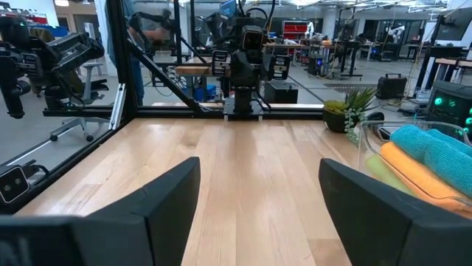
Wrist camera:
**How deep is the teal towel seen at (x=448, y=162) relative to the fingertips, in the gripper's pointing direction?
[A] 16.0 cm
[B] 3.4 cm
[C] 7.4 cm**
[A] 16.0 cm

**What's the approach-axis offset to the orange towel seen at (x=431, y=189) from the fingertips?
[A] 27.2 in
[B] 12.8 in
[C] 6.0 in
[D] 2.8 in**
[C] 6.0 in

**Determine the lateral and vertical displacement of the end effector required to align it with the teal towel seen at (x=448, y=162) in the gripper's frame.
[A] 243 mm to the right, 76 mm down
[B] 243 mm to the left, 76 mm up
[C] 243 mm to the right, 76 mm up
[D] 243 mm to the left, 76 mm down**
[A] 243 mm to the right, 76 mm down

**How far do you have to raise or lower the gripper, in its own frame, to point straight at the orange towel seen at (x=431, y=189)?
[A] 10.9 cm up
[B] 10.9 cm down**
[B] 10.9 cm down

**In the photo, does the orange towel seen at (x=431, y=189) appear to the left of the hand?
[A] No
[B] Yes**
[A] No

